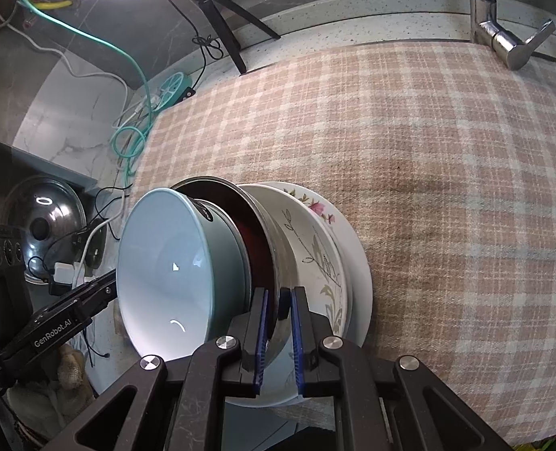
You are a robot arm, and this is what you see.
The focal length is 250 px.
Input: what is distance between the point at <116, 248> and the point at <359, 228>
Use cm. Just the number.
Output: 49.4
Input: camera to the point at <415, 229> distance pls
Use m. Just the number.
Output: 0.177
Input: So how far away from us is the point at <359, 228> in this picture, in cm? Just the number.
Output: 19.9
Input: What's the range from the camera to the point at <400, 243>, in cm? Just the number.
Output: 17.9
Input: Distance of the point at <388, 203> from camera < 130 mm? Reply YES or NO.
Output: NO
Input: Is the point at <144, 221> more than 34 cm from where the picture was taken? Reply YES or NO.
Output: NO
